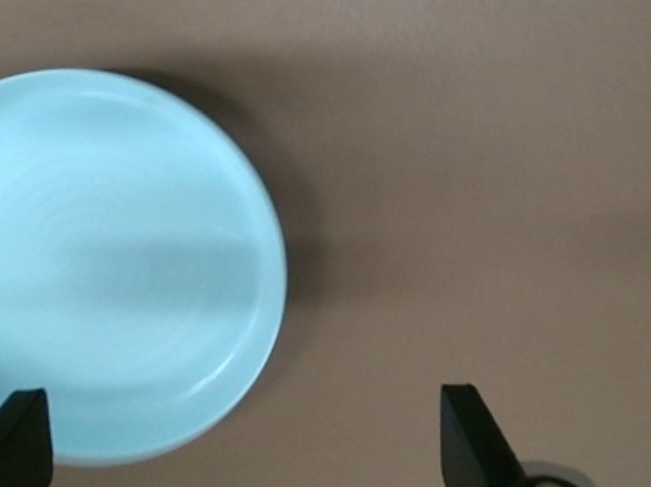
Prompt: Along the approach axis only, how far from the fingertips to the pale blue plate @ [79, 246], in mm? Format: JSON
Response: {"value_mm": 148}

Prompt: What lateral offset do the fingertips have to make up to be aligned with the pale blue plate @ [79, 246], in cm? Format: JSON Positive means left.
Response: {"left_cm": 8.5}

